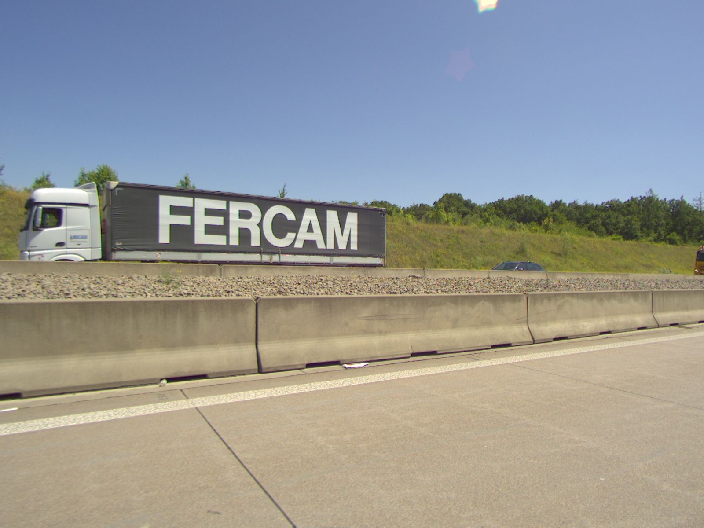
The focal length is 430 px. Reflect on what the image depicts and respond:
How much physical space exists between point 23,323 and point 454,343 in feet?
21.4

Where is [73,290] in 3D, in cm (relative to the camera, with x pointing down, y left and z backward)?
(38, 419, -634)

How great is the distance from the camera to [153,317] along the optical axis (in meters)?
5.43

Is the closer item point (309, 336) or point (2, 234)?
point (309, 336)

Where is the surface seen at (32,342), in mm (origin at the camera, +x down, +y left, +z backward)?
(851, 3624, -4770)

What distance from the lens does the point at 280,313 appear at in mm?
6353

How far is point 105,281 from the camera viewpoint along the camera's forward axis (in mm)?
7105

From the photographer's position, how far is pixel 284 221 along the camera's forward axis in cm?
2069

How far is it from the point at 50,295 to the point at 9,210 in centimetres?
2697

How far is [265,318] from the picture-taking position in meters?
6.25

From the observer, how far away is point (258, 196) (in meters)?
19.9

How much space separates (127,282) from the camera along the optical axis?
23.7 ft

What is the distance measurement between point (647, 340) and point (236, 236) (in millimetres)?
15430

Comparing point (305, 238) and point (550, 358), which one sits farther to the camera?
point (305, 238)

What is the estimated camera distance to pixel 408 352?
7.51 m

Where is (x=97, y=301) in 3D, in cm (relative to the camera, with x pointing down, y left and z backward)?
(43, 310, -513)

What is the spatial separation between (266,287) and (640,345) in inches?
299

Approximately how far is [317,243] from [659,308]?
13824 mm

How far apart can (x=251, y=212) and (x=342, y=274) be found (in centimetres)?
1051

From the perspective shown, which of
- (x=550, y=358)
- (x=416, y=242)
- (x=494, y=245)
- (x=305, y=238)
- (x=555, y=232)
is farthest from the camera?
(x=555, y=232)

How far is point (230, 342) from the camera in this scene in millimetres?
5933

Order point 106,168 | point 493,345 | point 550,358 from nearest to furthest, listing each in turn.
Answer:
point 550,358 < point 493,345 < point 106,168

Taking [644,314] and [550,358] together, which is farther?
[644,314]
